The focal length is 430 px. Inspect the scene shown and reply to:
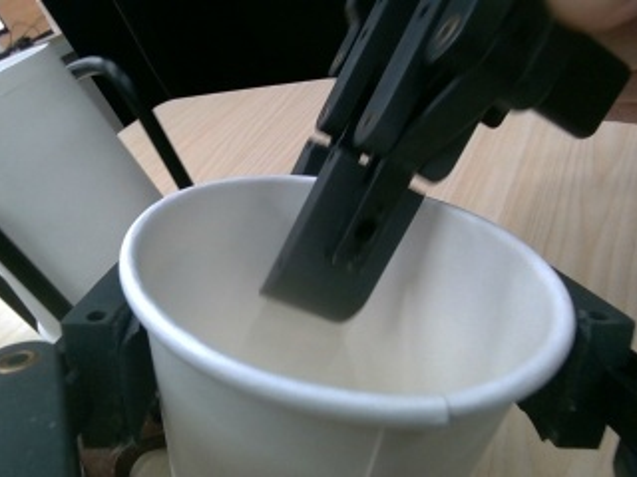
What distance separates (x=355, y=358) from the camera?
114 mm

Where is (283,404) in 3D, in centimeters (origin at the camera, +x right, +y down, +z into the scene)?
(-0.4, 1.8, 4.8)

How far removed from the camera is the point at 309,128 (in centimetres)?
38.2

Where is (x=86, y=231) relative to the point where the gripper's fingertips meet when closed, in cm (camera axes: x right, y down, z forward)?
(-7.7, -1.0, 2.4)

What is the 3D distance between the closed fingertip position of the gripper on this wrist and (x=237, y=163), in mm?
273

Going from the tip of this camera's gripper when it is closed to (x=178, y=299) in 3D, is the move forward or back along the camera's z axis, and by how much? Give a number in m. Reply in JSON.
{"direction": "back", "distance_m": 0.028}

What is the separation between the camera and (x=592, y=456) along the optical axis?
0.120 meters

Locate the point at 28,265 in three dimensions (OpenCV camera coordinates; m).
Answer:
(-0.086, 0.008, 0.120)

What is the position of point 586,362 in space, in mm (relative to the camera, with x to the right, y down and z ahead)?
(42, 20, 72)

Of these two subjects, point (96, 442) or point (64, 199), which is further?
point (64, 199)

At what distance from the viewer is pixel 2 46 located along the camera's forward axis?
1443mm

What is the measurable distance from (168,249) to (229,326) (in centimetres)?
2.6

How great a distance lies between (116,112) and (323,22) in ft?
2.369

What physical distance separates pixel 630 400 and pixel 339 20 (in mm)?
1109

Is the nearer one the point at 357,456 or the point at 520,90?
the point at 357,456

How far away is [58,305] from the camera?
5.06 inches

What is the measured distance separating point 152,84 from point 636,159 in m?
1.436

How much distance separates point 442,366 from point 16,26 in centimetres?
199.4

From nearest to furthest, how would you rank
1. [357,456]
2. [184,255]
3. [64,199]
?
1. [357,456]
2. [184,255]
3. [64,199]

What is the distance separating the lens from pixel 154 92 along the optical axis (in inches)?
55.14

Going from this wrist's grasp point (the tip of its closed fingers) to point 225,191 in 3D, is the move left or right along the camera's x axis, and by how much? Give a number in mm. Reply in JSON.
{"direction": "left", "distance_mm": 19}

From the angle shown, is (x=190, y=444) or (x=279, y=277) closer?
(x=190, y=444)

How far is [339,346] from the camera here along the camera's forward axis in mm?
114

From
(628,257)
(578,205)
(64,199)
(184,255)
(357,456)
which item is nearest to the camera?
(357,456)

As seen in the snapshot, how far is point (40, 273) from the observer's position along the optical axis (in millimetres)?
124

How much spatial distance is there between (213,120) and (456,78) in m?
0.428

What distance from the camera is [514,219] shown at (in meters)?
0.224
